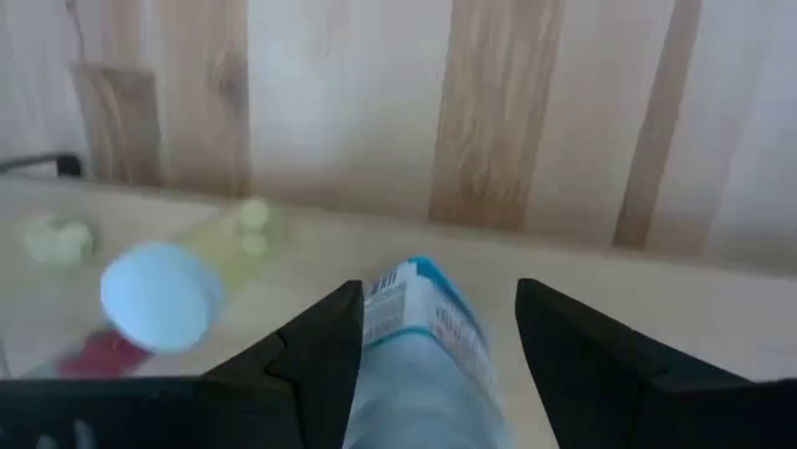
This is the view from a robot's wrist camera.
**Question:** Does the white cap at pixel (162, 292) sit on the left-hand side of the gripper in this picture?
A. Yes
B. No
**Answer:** A

